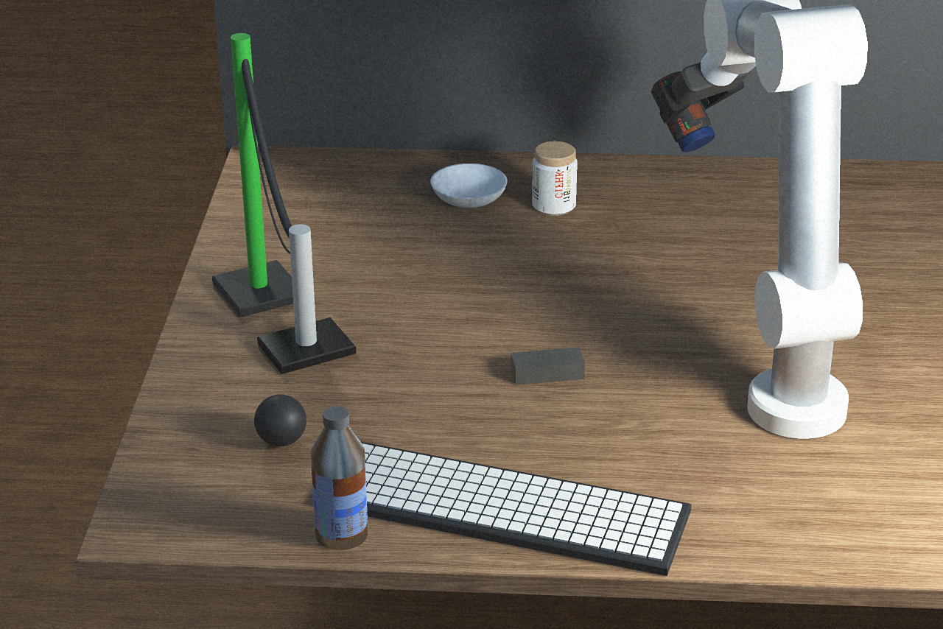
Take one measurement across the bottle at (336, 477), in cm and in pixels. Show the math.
Actual size: about 6.2 cm
Opposite edges: (312, 479), (365, 476)
Size in the image = sqrt((365 - 312)^2 + (479 - 476)^2) = 53 px
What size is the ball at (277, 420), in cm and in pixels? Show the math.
Actual size: about 6.5 cm
Opposite edges: (254, 420), (306, 420)
Size in the image = 306 - 254 = 52 px
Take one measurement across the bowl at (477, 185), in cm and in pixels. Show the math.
Actual size: about 11.7 cm
Opposite edges: (432, 185), (505, 185)
Size in the image = 505 - 432 = 73 px
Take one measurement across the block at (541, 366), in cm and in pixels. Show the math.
Actual size: about 10.0 cm
Opposite edges: (510, 369), (584, 363)
Size in the image = sqrt((584 - 510)^2 + (369 - 363)^2) = 74 px
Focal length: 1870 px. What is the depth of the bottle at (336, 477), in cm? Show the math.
Distance from the camera = focal length * actual size / size in the image = 1870 * 6.2 / 53 = 218.8 cm
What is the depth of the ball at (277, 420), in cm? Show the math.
Distance from the camera = focal length * actual size / size in the image = 1870 * 6.5 / 52 = 233.8 cm
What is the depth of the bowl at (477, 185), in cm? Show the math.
Distance from the camera = focal length * actual size / size in the image = 1870 * 11.7 / 73 = 299.7 cm
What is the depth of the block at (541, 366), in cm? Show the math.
Distance from the camera = focal length * actual size / size in the image = 1870 * 10.0 / 74 = 252.7 cm
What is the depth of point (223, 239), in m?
2.862
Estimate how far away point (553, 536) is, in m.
2.216
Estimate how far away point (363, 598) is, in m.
3.216
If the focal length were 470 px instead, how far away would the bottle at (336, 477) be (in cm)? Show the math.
Distance from the camera = focal length * actual size / size in the image = 470 * 6.2 / 53 = 55.0 cm
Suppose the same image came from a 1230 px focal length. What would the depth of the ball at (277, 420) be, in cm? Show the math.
Distance from the camera = focal length * actual size / size in the image = 1230 * 6.5 / 52 = 153.8 cm
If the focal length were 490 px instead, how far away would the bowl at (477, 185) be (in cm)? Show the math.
Distance from the camera = focal length * actual size / size in the image = 490 * 11.7 / 73 = 78.5 cm
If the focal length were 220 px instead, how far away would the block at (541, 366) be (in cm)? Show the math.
Distance from the camera = focal length * actual size / size in the image = 220 * 10.0 / 74 = 29.7 cm
